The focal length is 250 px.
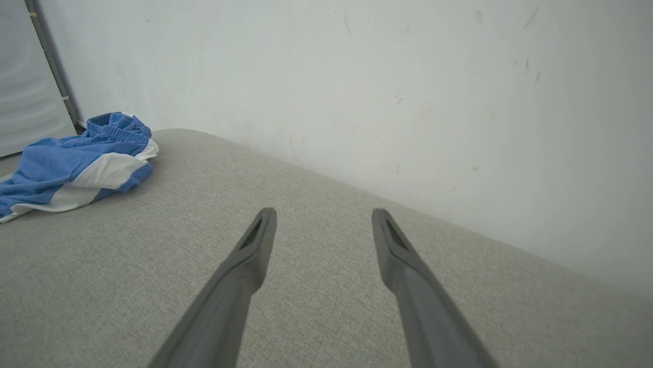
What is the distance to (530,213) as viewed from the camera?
0.392m

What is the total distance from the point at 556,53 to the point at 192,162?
0.530 metres

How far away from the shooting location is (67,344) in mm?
169

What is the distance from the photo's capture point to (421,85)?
0.400m

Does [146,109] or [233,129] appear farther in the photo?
[146,109]

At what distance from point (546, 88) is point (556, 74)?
1.9cm

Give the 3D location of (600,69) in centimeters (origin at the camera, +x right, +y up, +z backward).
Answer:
(33.4, 13.7, -28.3)

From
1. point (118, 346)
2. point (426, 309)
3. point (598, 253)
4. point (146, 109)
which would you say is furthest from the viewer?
point (146, 109)

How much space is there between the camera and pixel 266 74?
55.6cm

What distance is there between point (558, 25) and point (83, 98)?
5.756ft

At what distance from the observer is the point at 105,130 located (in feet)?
1.180

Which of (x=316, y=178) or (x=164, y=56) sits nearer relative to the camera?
(x=316, y=178)

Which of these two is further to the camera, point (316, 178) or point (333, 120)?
point (333, 120)

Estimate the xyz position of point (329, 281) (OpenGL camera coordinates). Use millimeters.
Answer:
(6, -89, -228)

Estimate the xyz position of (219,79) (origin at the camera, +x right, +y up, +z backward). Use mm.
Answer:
(-266, 263, -641)

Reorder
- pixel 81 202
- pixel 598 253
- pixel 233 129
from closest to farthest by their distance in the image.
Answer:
pixel 81 202 → pixel 598 253 → pixel 233 129

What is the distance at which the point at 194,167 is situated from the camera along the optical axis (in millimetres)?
391

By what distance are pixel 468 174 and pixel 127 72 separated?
43.42 inches

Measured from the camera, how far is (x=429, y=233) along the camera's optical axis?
0.320 metres

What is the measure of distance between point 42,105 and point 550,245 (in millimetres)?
1956

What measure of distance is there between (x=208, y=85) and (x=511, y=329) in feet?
2.504

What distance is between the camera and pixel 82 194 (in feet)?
0.937

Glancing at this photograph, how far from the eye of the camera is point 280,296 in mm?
210
